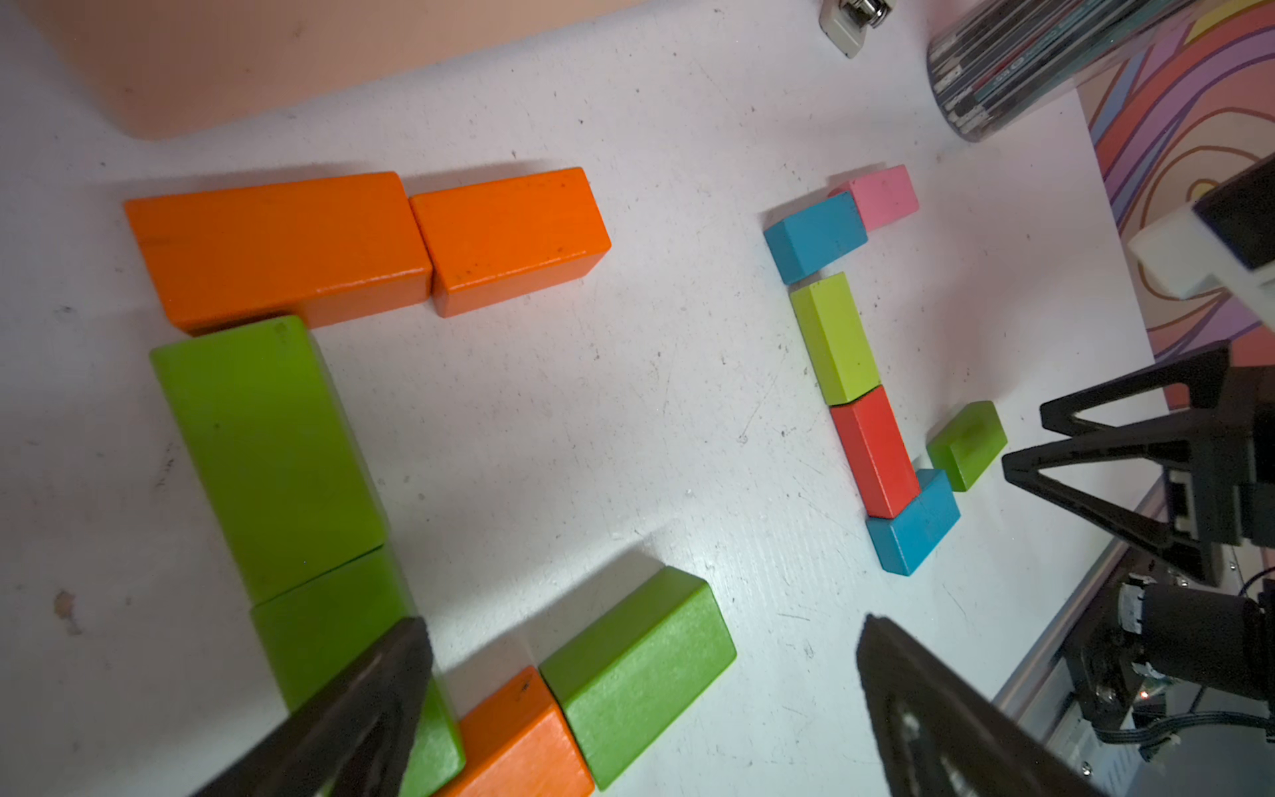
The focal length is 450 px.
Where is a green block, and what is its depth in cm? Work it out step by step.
Position in the image: (626, 676)
Opposite edges: (570, 728), (719, 611)
Size in the image = sqrt((719 - 570)**2 + (728 - 611)**2) = 189 px
True size ~ 5.8 cm
Distance = focal length * true size / size in the image = 450 * 5.8 / 189 = 13.8 cm
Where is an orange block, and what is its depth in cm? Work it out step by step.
Position in the image: (312, 250)
Opposite edges: (272, 185), (286, 313)
Size in the image = sqrt((286 - 272)**2 + (313 - 185)**2) = 129 px
True size ~ 3.1 cm
Distance = focal length * true size / size in the image = 450 * 3.1 / 129 = 10.8 cm
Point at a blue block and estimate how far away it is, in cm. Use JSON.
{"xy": [817, 234], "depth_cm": 22.6}
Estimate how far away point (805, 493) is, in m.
0.220
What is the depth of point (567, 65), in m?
0.187
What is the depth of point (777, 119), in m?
0.245
